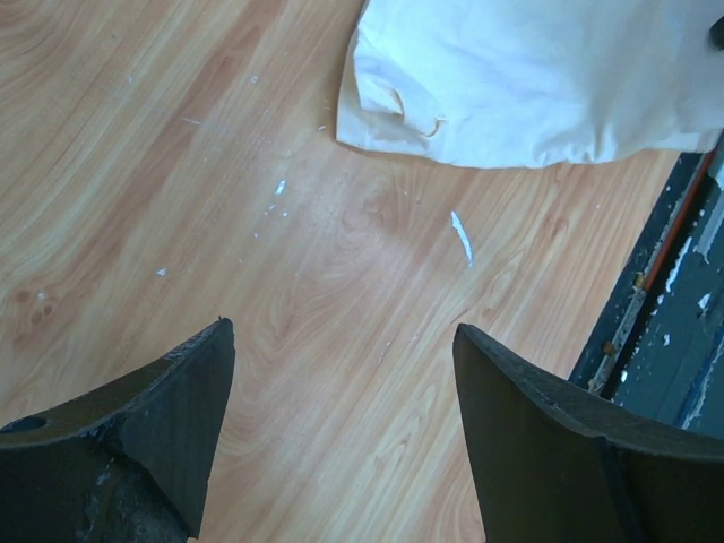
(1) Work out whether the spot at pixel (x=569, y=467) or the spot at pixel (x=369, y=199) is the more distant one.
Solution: spot at pixel (x=369, y=199)
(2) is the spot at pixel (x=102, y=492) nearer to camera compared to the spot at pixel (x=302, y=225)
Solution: yes
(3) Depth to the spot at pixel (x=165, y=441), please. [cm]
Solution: 9.1
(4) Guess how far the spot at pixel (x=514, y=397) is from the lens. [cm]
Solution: 9.8
